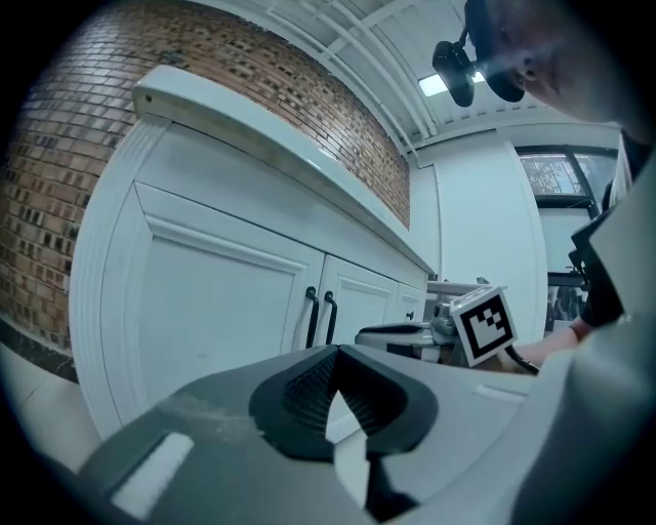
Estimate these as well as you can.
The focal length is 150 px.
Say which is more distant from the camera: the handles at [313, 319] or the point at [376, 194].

point at [376, 194]

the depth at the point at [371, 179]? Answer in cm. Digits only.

117.8

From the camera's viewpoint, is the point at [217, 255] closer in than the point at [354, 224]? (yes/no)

yes

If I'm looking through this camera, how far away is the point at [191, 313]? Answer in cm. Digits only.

13.9

